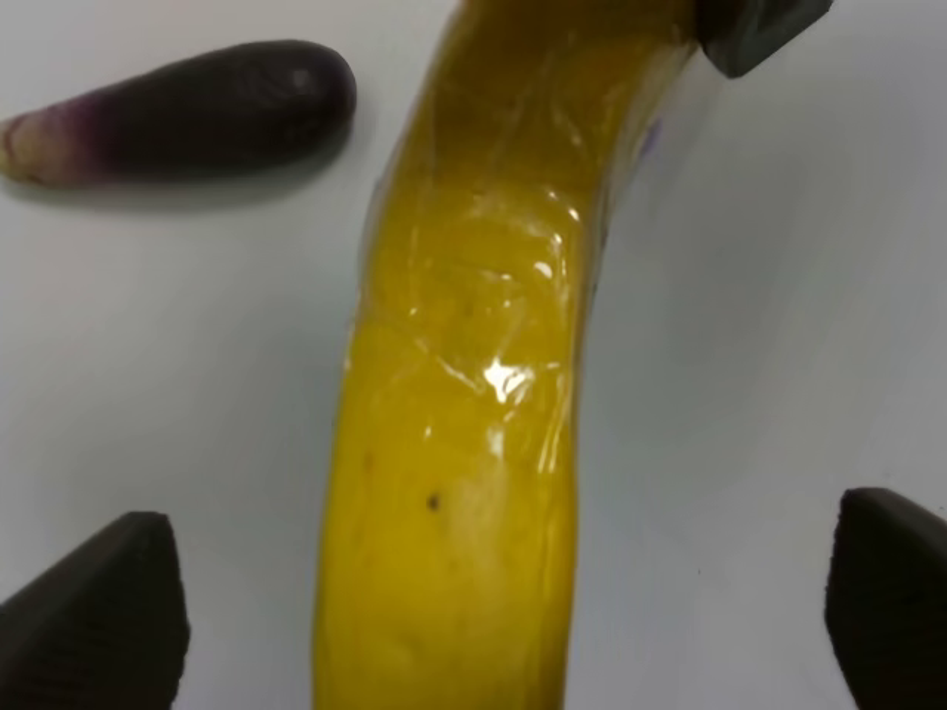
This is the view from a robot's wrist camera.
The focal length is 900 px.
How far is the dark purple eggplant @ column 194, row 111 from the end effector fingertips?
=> 9.5 inches
